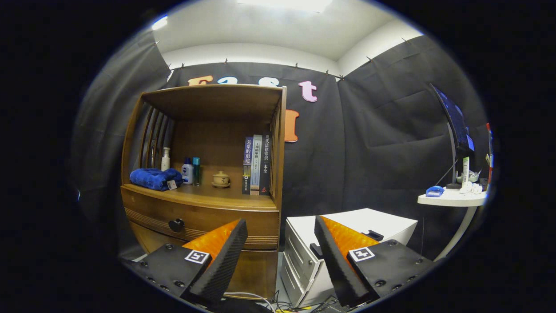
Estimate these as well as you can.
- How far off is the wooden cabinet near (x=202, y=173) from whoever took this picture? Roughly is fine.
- 71 centimeters.
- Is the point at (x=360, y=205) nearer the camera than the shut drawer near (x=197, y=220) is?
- No.
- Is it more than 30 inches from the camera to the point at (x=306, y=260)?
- No.
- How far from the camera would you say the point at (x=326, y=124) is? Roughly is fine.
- 124 centimeters.
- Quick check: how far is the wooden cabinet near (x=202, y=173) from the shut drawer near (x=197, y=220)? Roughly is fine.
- 44 centimeters.
